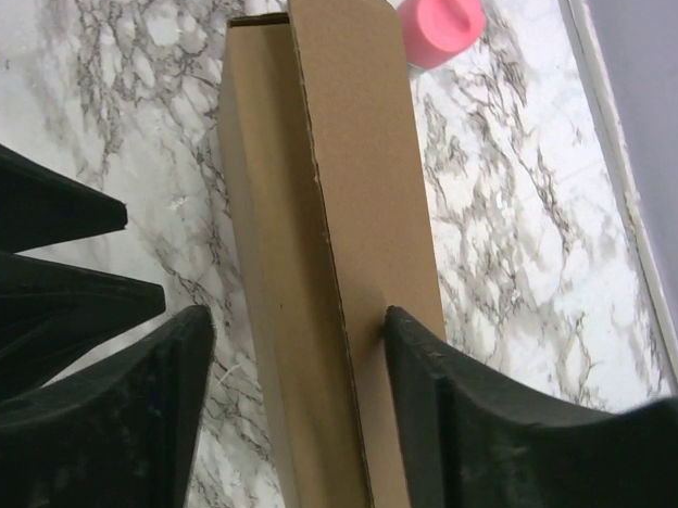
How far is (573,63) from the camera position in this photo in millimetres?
447

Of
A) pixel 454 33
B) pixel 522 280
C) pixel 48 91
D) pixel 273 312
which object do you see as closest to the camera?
pixel 273 312

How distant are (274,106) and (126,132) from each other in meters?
0.202

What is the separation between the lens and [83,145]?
30.1cm

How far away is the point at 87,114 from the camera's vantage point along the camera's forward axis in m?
0.301

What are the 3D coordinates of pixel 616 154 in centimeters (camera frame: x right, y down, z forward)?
(27.0, -9.7, 47.1)

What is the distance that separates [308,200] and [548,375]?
1.264ft

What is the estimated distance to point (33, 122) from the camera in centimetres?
28.9

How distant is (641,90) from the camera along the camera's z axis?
1.477ft

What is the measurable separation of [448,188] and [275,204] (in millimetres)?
281

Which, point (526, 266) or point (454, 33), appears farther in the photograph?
point (526, 266)

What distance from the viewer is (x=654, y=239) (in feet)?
1.619

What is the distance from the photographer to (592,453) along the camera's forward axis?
44 mm

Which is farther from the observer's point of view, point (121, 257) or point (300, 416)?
point (121, 257)

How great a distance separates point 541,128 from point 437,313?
0.335 metres

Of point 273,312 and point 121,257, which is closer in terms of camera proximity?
point 273,312

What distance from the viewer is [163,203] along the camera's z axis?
1.051 feet

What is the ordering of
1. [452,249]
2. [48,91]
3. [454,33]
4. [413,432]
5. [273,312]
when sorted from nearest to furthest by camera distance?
[413,432], [273,312], [454,33], [48,91], [452,249]

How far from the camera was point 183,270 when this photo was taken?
327 mm

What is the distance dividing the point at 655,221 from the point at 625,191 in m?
0.048

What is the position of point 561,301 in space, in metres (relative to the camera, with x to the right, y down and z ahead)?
(0.208, 0.044, 0.452)

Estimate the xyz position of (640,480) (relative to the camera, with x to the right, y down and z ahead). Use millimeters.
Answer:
(24, 18, 38)

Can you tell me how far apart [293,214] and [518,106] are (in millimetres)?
348
